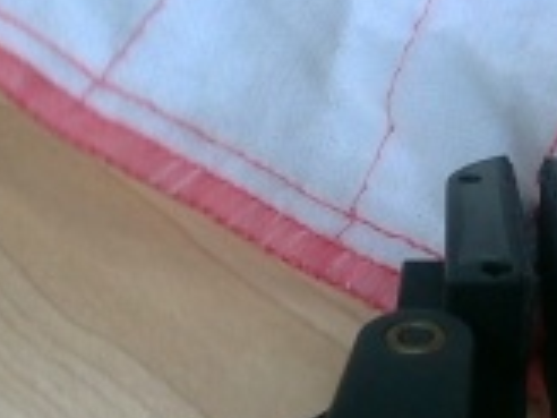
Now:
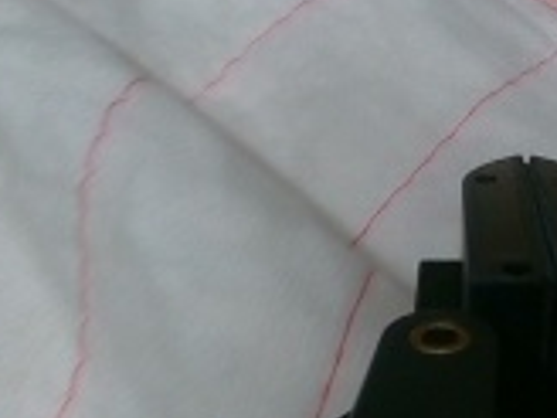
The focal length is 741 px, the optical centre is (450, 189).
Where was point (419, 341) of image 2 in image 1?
on the gripper
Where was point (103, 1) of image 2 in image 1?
out of view
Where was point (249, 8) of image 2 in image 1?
out of view
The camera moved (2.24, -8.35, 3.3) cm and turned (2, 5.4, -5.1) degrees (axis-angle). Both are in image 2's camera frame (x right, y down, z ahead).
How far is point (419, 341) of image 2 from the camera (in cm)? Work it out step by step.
Same point in image 1: it moves with the camera, so can't triangulate
Depth by eye ≈ 7.2 cm
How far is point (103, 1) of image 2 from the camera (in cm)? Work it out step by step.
Same point in image 1: out of view, so can't triangulate
Depth by eye ≈ 16.4 cm
